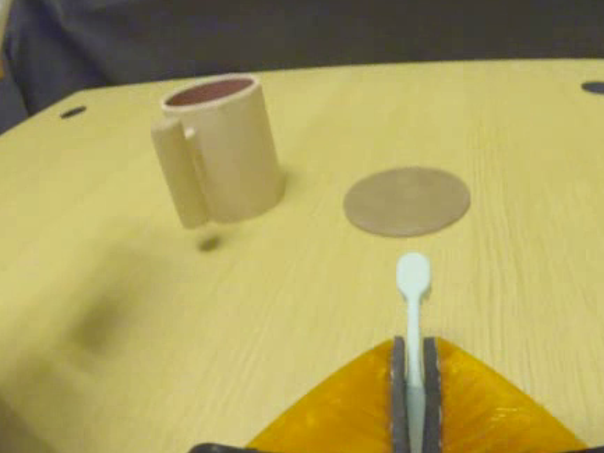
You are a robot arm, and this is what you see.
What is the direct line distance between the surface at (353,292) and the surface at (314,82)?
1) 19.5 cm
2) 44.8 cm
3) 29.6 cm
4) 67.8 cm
2)
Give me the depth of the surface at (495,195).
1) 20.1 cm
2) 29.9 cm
2)
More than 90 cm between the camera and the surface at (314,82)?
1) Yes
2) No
2)
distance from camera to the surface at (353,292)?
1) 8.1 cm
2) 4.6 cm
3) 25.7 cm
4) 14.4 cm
3)
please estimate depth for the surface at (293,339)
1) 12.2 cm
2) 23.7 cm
2)
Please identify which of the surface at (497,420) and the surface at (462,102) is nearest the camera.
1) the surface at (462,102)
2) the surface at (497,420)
2)
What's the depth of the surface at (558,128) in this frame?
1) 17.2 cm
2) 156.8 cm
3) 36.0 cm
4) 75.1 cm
3)
